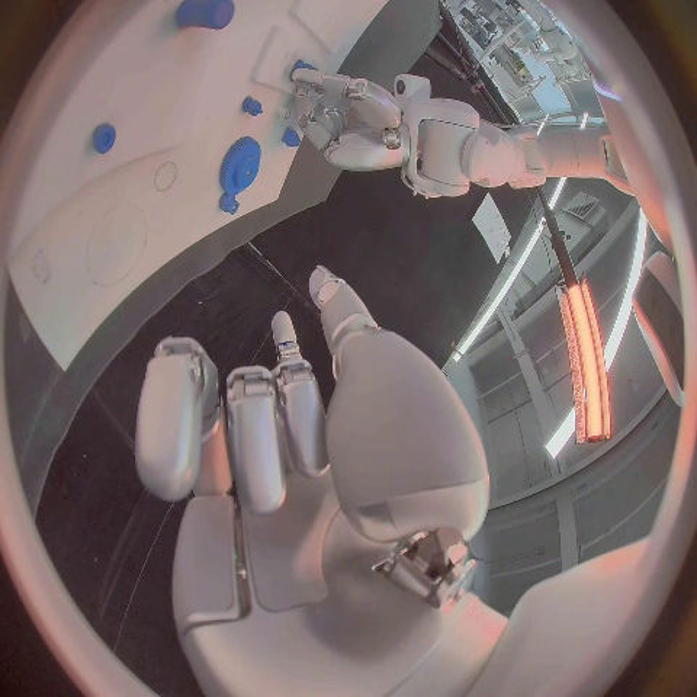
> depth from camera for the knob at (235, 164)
16.5 cm
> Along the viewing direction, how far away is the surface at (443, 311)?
107.8 cm
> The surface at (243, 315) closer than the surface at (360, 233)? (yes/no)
yes
